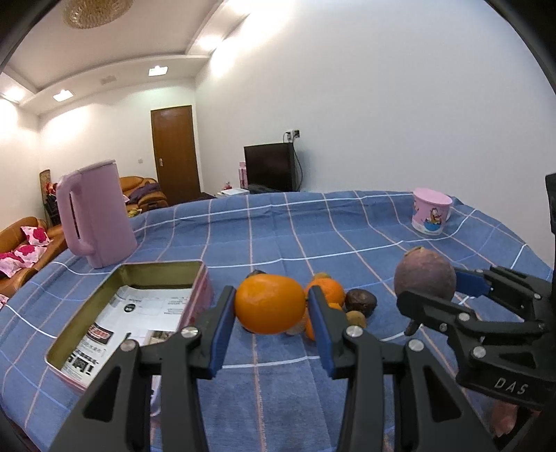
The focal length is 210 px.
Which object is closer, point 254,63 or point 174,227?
point 174,227

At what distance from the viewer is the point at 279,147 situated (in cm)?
167.4

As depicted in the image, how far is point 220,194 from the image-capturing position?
2.38 m

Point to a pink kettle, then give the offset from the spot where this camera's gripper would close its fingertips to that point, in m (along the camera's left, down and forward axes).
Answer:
(93, 217), offset (0.355, -0.076, 0.181)

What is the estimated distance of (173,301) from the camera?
0.25m

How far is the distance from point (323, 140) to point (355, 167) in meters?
0.35

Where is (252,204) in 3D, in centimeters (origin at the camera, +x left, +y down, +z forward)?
(4.3, -7.5, 47.5)

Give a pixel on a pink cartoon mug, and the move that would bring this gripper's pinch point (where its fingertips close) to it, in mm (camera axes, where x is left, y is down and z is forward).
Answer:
(431, 216), offset (-346, -82, 235)

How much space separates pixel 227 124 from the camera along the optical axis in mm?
2680

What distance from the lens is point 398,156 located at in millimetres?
1005

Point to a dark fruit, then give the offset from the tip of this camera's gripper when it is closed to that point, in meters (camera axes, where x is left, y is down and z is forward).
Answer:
(361,301), offset (-0.096, 0.033, 0.076)

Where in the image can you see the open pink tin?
(192, 282)

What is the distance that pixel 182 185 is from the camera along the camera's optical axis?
13.266ft

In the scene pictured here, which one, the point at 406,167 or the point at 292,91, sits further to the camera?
the point at 292,91

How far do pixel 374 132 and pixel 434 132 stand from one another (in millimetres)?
399

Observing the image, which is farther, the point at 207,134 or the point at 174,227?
the point at 207,134

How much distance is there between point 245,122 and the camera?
7.471 ft

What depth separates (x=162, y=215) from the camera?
473mm

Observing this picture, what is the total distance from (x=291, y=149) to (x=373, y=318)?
1.60 m

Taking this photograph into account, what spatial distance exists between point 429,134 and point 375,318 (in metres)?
1.12

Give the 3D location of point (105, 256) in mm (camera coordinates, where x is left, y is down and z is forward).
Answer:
(348, 39, 343)
